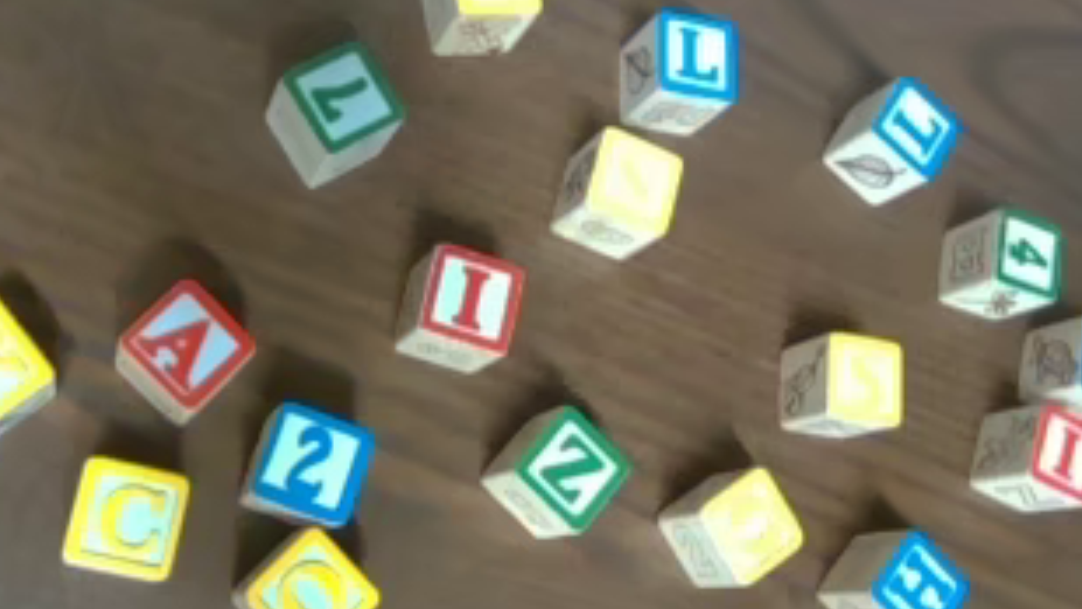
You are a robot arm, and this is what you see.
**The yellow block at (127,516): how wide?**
3 centimetres

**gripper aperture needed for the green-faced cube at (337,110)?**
4 centimetres

